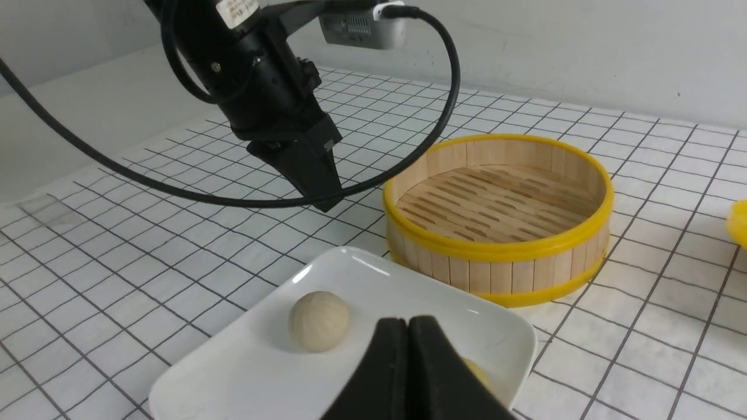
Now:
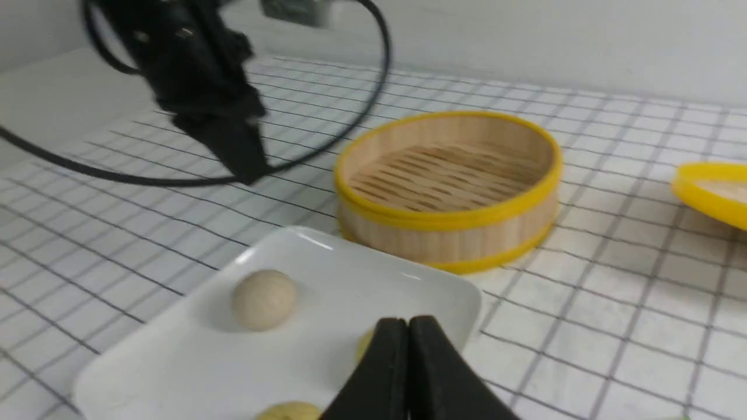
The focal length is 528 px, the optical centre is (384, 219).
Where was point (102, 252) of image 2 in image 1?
[166, 261]
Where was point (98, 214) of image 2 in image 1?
[161, 222]
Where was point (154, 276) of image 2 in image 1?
[216, 288]
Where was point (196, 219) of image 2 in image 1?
[252, 232]
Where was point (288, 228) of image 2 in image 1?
[341, 248]
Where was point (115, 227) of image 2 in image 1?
[177, 236]
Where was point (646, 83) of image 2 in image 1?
[699, 109]
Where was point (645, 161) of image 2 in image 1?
[697, 193]
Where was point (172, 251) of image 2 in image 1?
[232, 263]
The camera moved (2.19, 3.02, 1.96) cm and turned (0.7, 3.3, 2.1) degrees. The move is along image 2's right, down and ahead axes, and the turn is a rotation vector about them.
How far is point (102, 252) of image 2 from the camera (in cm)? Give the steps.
Same point in image 1: (166, 261)
Lens distortion: small
Corrected for the turn = (166, 261) rotated by (-0.7, -3.3, -2.1) degrees = (131, 277)
Disparity in x = 131 − 102 = 29 px
Pixels from centre = 131 − 384 = -253 px
Depth = (focal length × move right − pixels from centre × move ahead) / disparity = (528 × 2.19 − (-253) × 1.96) / 29 = (1156.32 − (-495.88)) / 29 = 1652.2 / 29 = 57.0 cm
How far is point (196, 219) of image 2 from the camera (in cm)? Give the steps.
Same point in image 1: (252, 232)
Lens distortion: small
Corrected for the turn = (252, 232) rotated by (-0.7, -3.3, -2.1) degrees = (220, 244)
Disparity in y = 244 − 219 = 25 px
Pixels from centre = 244 − 219 = 25 px
Depth = (focal length × move down − pixels from centre × move ahead) / disparity = (528 × 3.02 − 25 × 1.96) / 25 = (1594.56 − 49) / 25 = 1545.56 / 25 = 61.8 cm
